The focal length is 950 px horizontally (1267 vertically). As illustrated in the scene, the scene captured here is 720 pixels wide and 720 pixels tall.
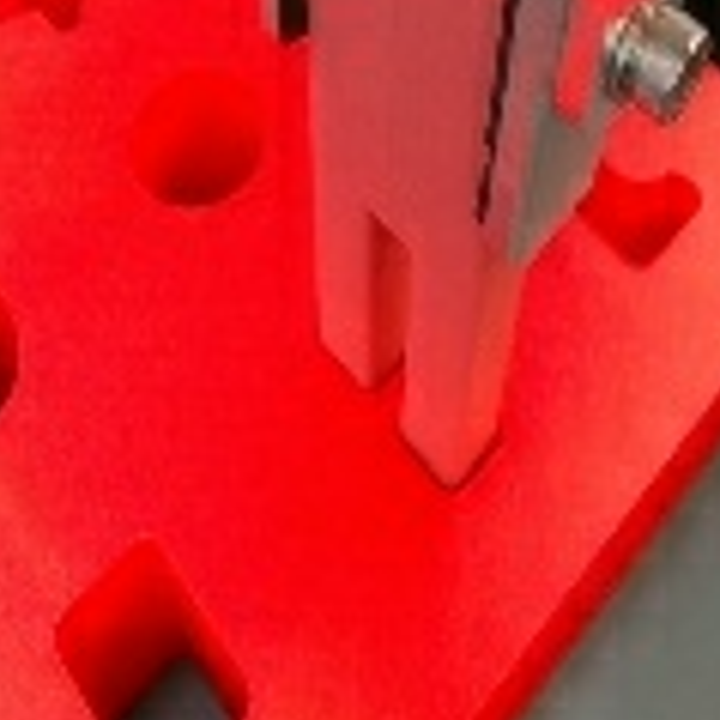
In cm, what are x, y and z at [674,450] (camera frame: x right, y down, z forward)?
(6.6, 1.4, 19.9)

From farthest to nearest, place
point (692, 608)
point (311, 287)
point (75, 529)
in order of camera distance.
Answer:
1. point (692, 608)
2. point (311, 287)
3. point (75, 529)

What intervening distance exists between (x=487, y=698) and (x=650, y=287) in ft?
0.269

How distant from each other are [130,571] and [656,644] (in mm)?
126

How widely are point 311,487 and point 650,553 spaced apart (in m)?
0.097

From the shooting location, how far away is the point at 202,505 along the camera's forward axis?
7.63 inches

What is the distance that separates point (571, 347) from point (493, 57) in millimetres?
98

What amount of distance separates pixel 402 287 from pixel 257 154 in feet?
0.253

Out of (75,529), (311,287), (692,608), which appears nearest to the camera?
(75,529)

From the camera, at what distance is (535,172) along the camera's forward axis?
0.393ft

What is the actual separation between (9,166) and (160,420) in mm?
70

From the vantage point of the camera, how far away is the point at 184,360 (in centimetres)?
20.8

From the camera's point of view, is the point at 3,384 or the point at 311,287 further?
the point at 3,384

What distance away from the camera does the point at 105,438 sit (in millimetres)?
200

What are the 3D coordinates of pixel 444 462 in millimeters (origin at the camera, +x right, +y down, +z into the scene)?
(17, 15, 188)

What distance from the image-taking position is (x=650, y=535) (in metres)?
0.240

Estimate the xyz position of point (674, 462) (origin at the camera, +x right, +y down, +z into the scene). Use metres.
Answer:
(0.068, 0.017, 0.206)

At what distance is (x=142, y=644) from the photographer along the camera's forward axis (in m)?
0.213

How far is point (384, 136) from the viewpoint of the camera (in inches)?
5.73

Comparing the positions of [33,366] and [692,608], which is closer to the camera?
[33,366]

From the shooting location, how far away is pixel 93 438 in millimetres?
200

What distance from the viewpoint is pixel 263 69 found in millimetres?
244

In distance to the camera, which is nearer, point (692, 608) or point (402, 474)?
point (402, 474)
